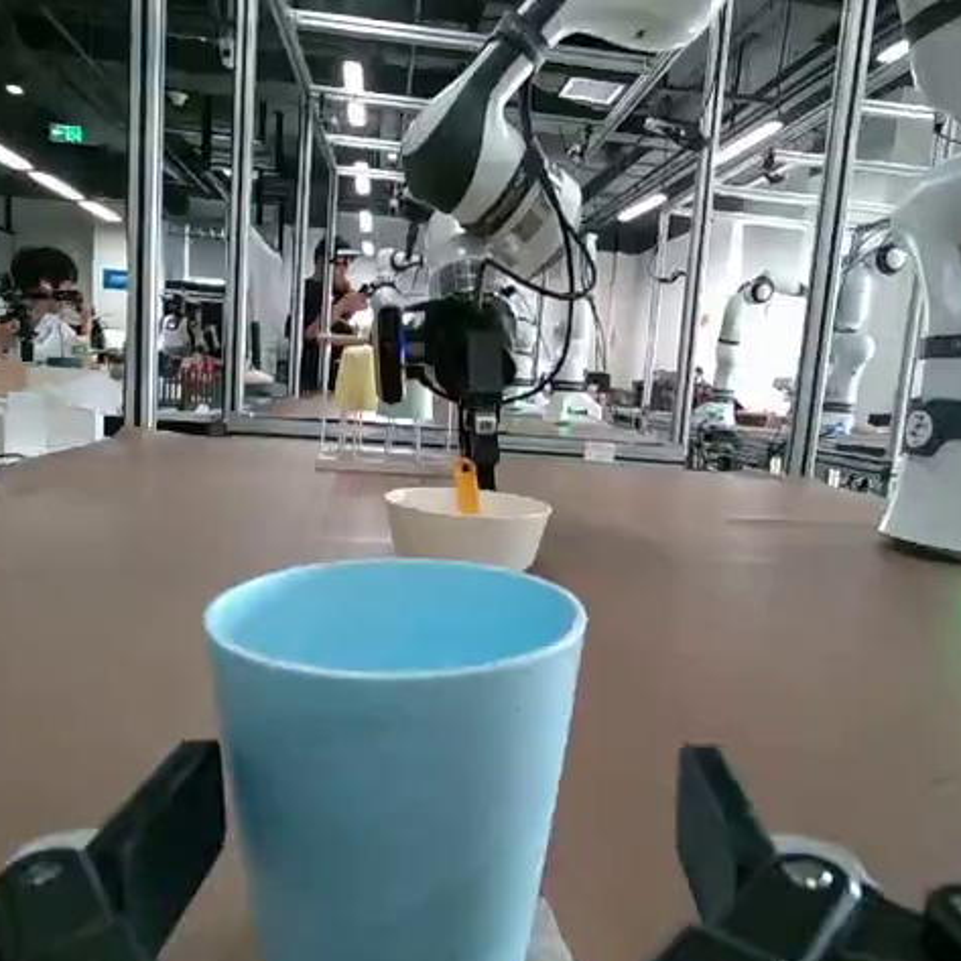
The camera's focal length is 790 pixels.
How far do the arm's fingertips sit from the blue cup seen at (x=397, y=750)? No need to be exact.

roughly 3 cm

